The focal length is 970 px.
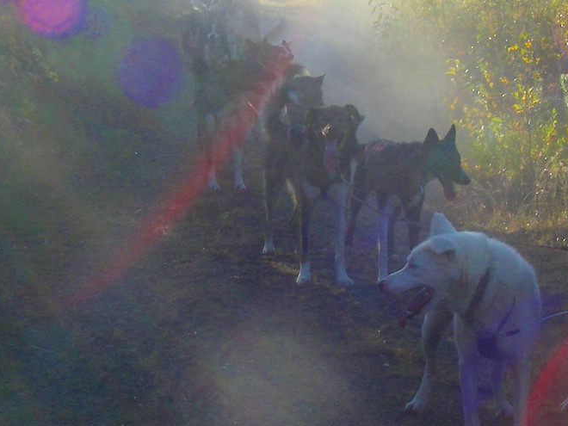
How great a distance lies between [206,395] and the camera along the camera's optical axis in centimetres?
551

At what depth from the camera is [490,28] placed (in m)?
11.4

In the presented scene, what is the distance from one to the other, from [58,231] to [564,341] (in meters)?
4.98

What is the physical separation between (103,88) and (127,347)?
10.9 meters

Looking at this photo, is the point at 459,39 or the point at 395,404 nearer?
the point at 395,404

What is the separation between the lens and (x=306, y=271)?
8.07 metres

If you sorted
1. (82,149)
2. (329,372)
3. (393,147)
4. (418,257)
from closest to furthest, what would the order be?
(418,257)
(329,372)
(393,147)
(82,149)

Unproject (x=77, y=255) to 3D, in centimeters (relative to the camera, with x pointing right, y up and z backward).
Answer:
(-178, -36, -831)

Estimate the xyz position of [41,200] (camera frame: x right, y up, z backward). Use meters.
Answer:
(-2.47, 0.12, -9.84)

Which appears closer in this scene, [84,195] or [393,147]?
[393,147]

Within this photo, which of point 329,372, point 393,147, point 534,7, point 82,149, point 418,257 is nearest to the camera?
point 418,257

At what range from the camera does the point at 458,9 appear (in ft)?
42.2

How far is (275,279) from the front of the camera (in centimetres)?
809

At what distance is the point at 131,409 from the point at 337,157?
134 inches

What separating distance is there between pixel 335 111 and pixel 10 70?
16.5ft

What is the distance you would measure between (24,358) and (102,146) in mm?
7430

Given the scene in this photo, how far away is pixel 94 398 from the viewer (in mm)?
5334

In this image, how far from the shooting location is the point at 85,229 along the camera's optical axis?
917 centimetres

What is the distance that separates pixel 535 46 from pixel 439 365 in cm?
514

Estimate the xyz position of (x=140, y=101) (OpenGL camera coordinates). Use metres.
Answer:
(-2.48, 1.92, -16.71)

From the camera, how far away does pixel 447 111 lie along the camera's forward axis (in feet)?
43.1

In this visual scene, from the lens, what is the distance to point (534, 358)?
6.24 meters
